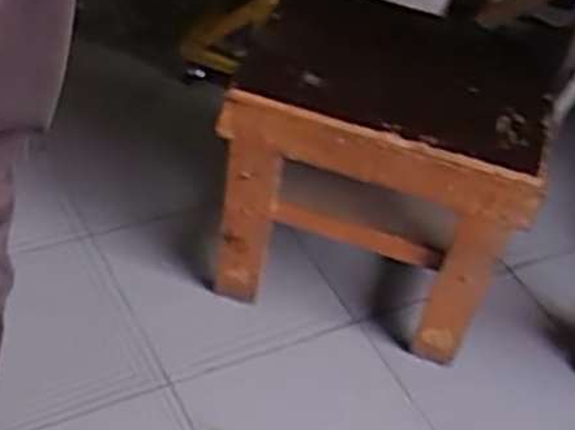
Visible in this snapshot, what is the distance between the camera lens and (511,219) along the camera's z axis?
1383 millimetres

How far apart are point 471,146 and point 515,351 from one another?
0.551 m

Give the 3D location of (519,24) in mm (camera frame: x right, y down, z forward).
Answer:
(444, -364, 1727)

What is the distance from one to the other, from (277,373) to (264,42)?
0.597 m

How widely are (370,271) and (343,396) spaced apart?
0.813 feet

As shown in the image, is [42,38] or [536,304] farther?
[536,304]

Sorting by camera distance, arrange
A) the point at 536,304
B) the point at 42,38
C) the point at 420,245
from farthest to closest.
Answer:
the point at 536,304 → the point at 420,245 → the point at 42,38

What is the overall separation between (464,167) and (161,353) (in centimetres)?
63.2

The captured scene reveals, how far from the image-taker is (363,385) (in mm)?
1656

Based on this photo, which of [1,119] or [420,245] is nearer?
[1,119]

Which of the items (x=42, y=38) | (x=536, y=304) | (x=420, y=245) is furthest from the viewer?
(x=536, y=304)

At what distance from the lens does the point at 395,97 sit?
5.040 ft

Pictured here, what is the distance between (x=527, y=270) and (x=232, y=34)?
82.3 centimetres

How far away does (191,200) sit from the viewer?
6.395 feet

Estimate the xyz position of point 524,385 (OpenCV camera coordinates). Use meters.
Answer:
(0.455, 0.327, 1.710)

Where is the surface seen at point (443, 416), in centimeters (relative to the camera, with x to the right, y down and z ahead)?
(28.4, 36.5, 161.7)

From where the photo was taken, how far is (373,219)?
1494mm

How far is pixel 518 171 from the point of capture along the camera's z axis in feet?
4.391

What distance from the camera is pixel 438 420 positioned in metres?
1.607

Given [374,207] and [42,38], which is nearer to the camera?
[42,38]

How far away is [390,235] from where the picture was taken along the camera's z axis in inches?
58.06

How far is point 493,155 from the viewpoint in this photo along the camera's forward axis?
1377 millimetres

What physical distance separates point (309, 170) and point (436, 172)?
10.13 inches
